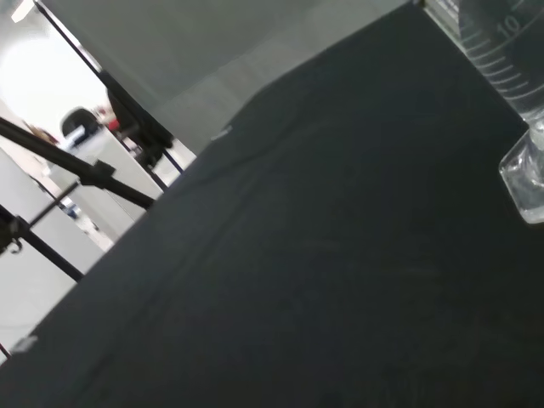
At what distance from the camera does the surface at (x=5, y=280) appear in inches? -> 71.7 inches
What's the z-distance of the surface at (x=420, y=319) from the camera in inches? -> 8.7 inches
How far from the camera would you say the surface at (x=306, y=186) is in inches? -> 16.4 inches
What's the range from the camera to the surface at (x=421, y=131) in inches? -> 14.5 inches
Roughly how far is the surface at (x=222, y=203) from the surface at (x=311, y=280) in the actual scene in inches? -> 9.4 inches
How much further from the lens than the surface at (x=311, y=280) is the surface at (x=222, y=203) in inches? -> 8.7 inches
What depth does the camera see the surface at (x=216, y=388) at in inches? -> 10.7 inches
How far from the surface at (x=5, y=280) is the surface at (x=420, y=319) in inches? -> 74.7 inches
